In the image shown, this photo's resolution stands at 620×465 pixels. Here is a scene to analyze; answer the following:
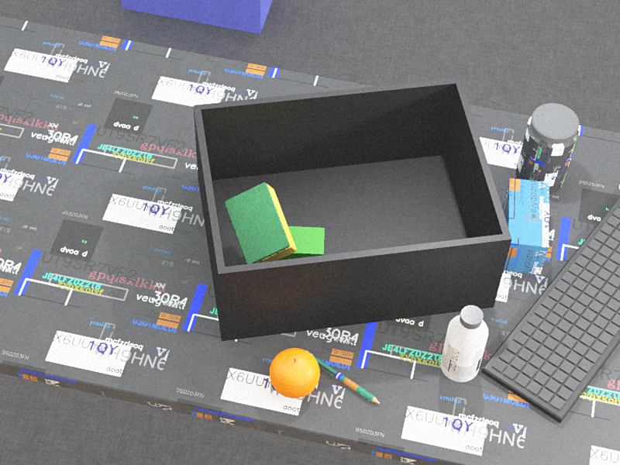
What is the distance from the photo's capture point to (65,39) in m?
2.17

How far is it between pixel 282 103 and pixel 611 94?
1713 millimetres

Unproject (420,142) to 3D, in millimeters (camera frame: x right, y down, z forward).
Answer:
(173, -140, 2003)

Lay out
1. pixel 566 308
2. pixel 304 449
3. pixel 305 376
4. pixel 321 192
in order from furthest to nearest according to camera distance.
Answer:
pixel 304 449, pixel 321 192, pixel 566 308, pixel 305 376

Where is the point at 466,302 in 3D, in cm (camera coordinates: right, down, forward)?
(22.5, 10.1, 185.0)

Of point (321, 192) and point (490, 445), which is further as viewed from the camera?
point (321, 192)

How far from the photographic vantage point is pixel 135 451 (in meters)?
2.71

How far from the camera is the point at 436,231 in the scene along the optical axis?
6.392 ft

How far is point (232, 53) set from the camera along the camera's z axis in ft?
11.19

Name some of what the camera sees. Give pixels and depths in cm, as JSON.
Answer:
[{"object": "pen", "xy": [346, 380], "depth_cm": 178.4}, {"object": "box", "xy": [527, 225], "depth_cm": 187.4}]

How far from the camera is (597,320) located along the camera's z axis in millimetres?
1845

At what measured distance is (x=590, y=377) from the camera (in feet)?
5.88

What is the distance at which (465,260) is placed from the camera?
1759 mm

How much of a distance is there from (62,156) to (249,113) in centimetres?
33.4

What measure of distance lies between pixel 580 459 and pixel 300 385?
0.39 m

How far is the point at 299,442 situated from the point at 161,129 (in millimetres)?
943

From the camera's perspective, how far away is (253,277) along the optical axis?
170.8cm

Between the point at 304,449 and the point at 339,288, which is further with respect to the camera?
the point at 304,449
